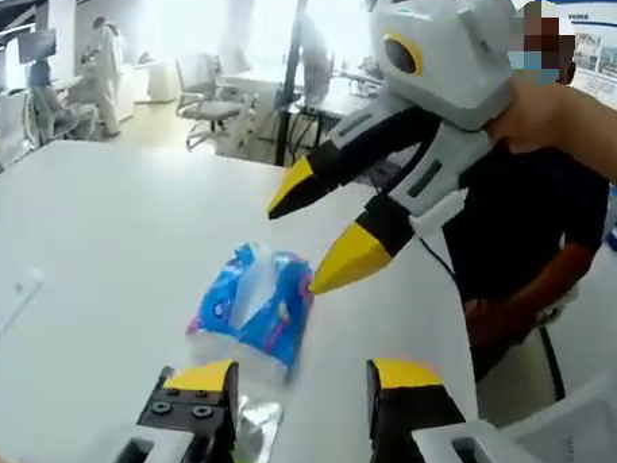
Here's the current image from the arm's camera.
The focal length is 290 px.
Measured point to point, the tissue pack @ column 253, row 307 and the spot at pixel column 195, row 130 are 9.2 feet apart.
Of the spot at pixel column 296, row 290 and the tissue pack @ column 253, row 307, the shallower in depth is the tissue pack @ column 253, row 307.
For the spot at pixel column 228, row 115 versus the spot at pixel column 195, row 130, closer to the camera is the spot at pixel column 228, row 115.
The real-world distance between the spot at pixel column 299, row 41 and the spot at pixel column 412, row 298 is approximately 2.4 feet.
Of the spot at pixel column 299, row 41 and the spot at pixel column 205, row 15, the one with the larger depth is the spot at pixel column 205, row 15.
